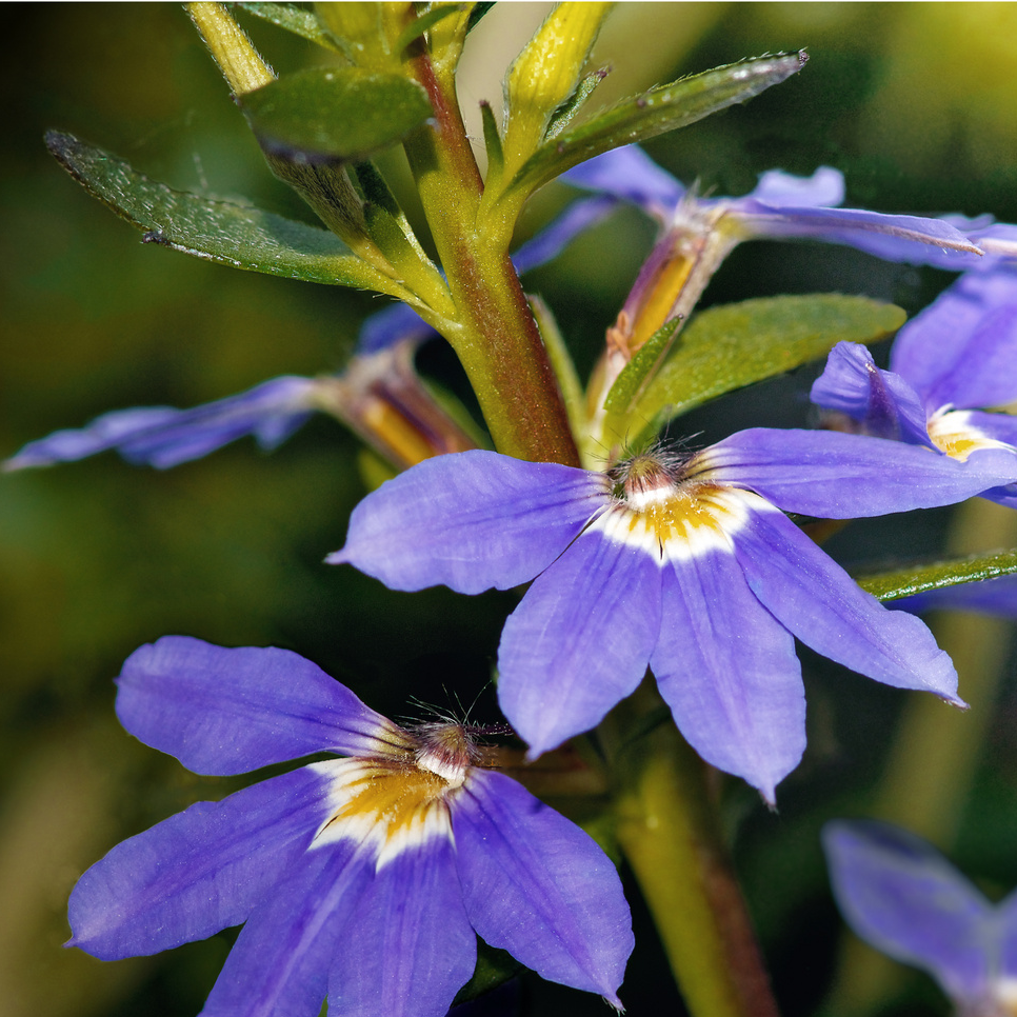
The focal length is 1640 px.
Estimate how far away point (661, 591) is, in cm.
7.5
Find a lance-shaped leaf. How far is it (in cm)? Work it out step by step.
Location: (216, 225)
Edges: (45, 143), (414, 298)
Size in the image = sqrt((414 - 45)^2 + (298 - 143)^2) = 400 px
True size ≈ 1.9 cm
Distance from the camera = focal length * true size / size in the image = 1640 * 1.9 / 400 = 7.8 cm
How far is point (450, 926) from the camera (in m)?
0.08
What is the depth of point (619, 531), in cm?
7.7
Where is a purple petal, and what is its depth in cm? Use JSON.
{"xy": [853, 471], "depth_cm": 7.4}
